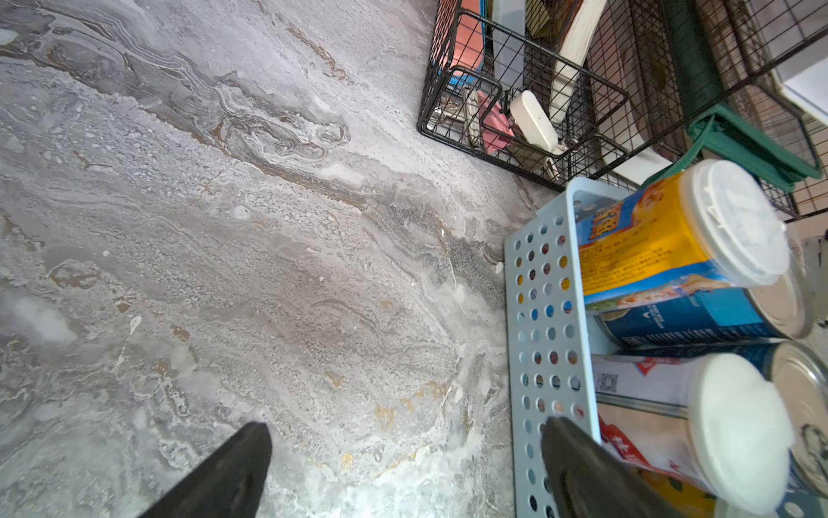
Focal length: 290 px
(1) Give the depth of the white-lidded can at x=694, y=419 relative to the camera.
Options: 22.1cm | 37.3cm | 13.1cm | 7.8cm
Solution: 13.1cm
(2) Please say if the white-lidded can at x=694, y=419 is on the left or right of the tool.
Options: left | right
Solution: right
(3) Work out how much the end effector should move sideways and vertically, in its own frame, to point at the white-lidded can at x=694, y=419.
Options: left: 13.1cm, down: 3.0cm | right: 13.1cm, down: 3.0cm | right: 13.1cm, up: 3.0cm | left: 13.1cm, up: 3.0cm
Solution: right: 13.1cm, down: 3.0cm
